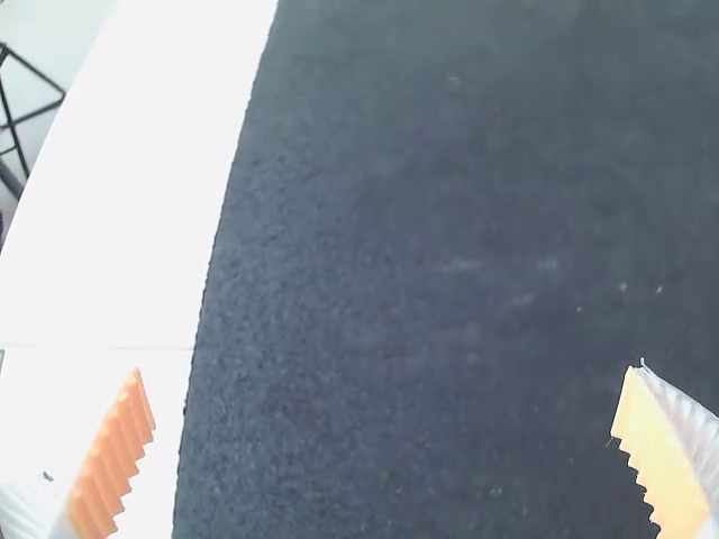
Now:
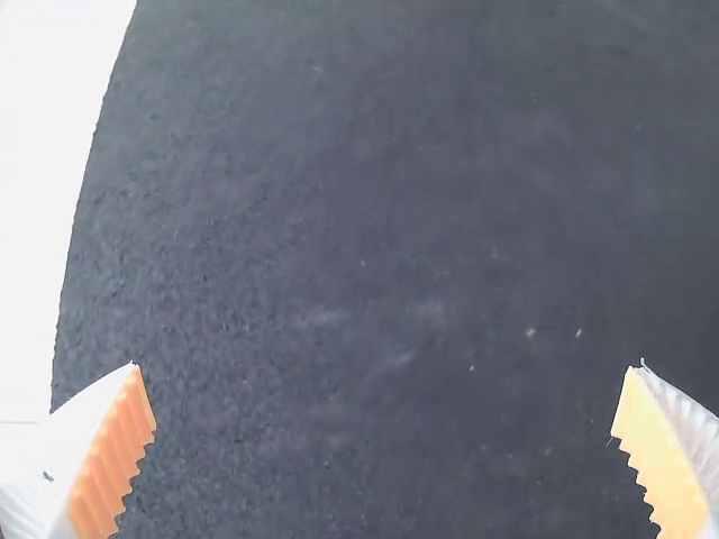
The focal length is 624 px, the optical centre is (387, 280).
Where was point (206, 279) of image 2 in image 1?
[361, 230]
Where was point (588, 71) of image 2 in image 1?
[664, 99]
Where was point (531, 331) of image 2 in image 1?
[624, 286]
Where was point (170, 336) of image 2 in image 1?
[327, 273]
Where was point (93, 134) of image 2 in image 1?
[246, 110]
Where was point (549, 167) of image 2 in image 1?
[636, 168]
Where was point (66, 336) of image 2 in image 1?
[222, 270]
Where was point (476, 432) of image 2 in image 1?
[581, 358]
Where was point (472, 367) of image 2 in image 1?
[579, 308]
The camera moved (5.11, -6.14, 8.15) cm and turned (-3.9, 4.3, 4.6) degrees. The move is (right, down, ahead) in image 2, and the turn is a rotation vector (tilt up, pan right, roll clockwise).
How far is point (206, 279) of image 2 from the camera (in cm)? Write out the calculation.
Match in image 1: (361, 230)
Lens distortion: too large to triangulate
Estimated depth ≈ 35.1 cm
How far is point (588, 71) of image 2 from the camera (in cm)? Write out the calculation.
Match in image 1: (664, 99)
Lens distortion: too large to triangulate
Estimated depth ≈ 39.2 cm
